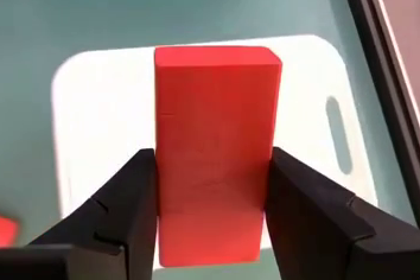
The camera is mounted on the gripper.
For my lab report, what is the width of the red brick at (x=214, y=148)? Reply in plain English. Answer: The estimated width of the red brick at (x=214, y=148) is 28 millimetres.
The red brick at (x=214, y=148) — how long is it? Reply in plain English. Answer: The actual length of the red brick at (x=214, y=148) is close to 60 millimetres.
